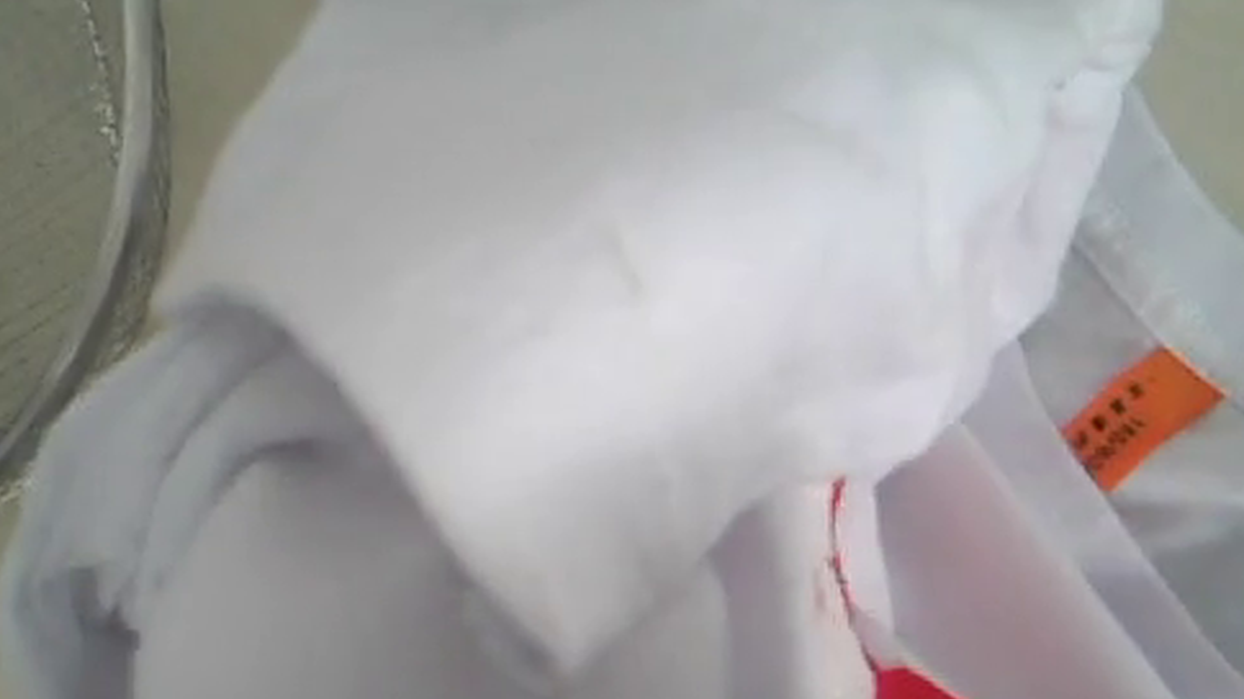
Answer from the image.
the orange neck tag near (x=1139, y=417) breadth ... 0.016 m
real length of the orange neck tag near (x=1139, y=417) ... 0.027 m
